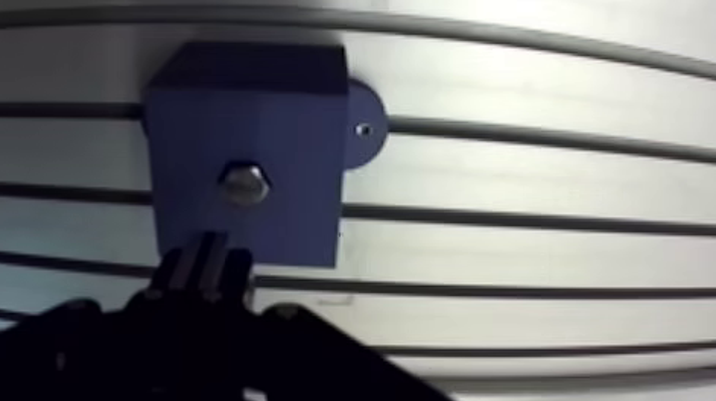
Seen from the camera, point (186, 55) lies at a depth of 9.2 in.
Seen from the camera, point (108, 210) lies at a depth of 11.9 in.
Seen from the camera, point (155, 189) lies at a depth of 8.5 in.
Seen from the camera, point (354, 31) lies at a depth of 10.3 in.
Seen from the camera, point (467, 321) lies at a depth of 13.7 in.
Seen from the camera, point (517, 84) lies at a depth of 10.8 in.
